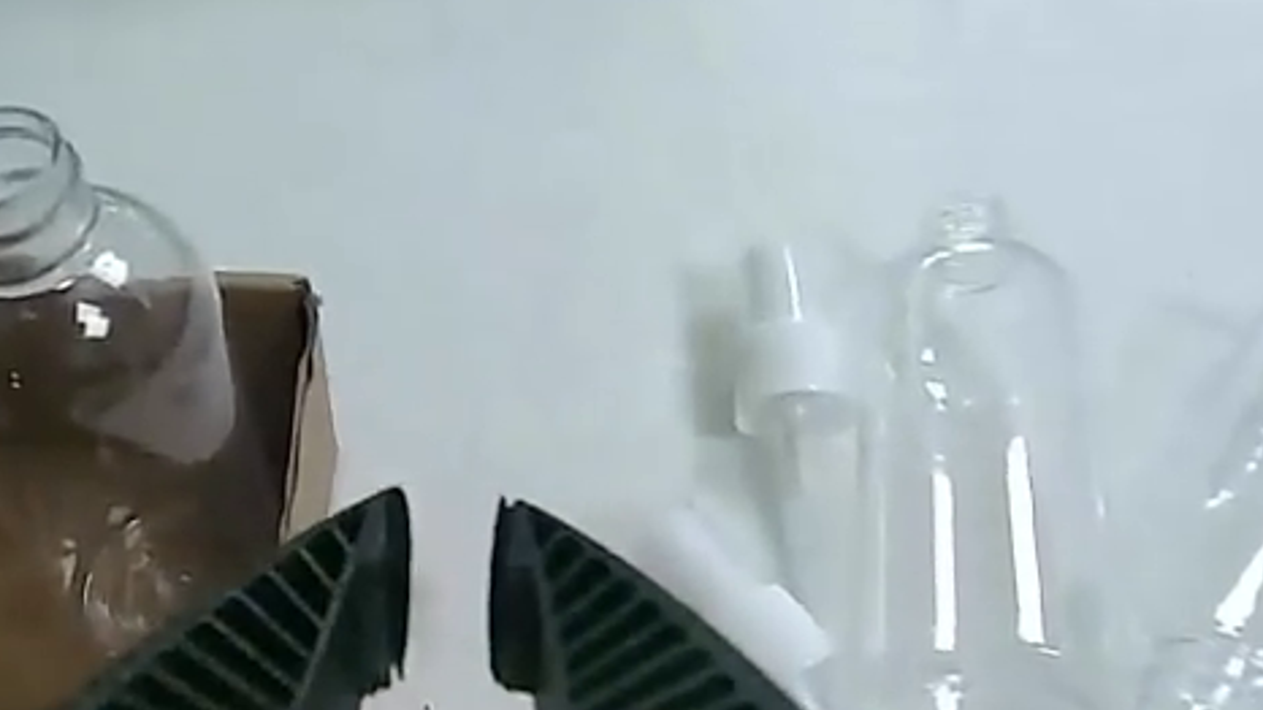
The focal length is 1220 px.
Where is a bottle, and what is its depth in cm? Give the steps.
Position in the image: (966, 657)
Opposite edges: (878, 466), (1095, 496)
Size in pixels = sqrt((1095 - 878)^2 + (496 - 466)^2) = 219 px
True size ≈ 4.2 cm
Distance = focal length * true size / size in pixels = 1220 * 4.2 / 219 = 23.4 cm
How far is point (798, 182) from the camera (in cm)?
29.8
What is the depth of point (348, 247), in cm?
28.6
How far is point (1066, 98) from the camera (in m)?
0.32
